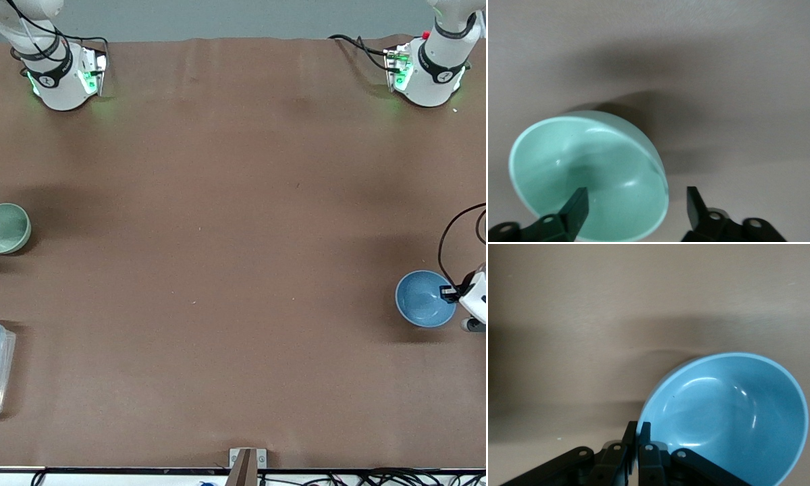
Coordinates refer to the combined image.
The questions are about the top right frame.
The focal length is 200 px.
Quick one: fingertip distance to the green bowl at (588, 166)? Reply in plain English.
7.3 centimetres.
